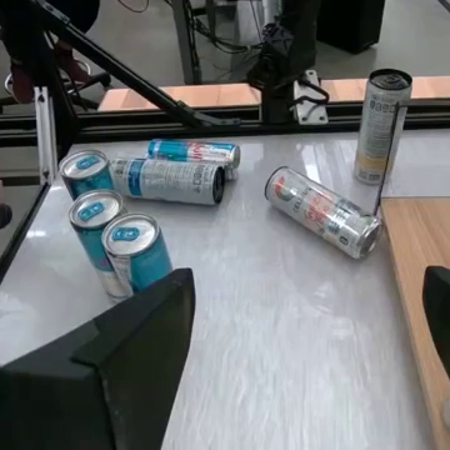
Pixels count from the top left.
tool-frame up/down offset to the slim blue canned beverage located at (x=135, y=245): 3.5 inches down.
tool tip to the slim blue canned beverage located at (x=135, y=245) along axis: 9.3 inches.
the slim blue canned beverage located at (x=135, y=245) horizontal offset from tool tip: 5.2 inches left.
